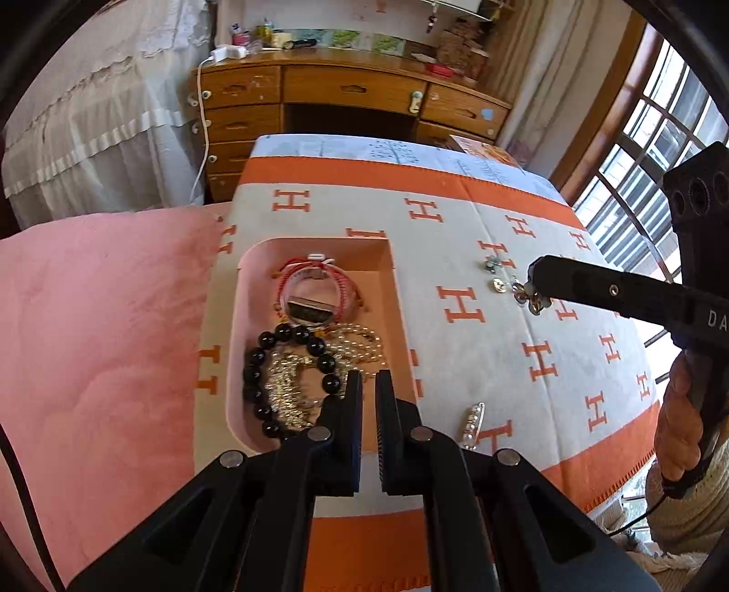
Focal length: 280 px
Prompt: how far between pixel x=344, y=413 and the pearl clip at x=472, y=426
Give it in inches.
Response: The distance is about 6.8 inches.

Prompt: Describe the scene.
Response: A gripper reaches over a table covered with a cream and orange cloth patterned with the letter H. A pink tray on it holds jewellery, including a black bead bracelet, and a few small pieces lie on the cloth. A wooden desk stands behind, with a barred window on the right and a pink surface on the left.

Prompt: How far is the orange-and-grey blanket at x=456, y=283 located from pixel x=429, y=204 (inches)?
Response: It comes to 5.4 inches.

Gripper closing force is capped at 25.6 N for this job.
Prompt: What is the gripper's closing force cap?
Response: 25.6 N

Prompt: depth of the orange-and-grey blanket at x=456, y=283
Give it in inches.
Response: Looks like 11.8 inches.

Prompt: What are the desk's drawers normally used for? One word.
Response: Storage

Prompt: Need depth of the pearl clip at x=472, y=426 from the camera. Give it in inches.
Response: Approximately 8.6 inches.

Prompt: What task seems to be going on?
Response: Small jewellery items seem to be being tidied into a pink tray.

